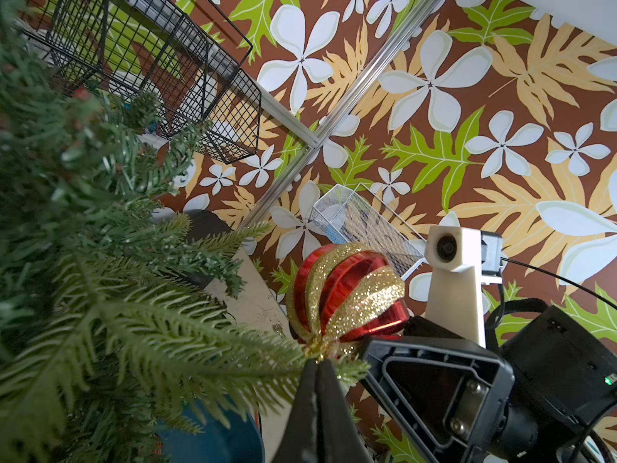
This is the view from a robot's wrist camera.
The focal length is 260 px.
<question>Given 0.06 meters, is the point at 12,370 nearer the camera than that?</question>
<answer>No</answer>
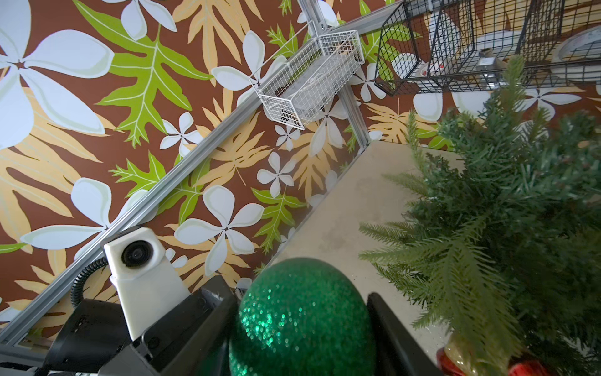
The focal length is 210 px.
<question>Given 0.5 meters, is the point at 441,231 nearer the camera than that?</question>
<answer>Yes</answer>
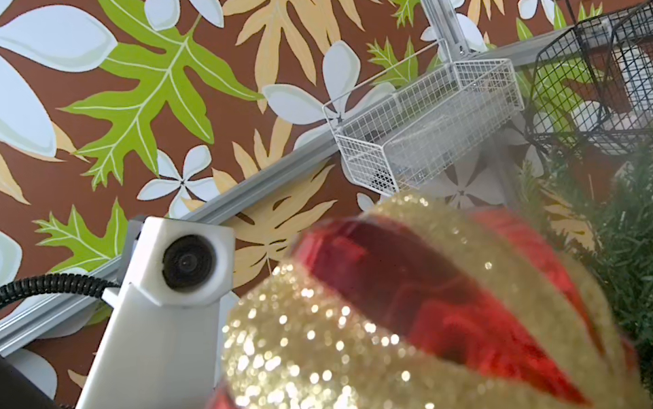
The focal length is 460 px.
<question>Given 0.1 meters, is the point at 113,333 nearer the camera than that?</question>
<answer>No</answer>
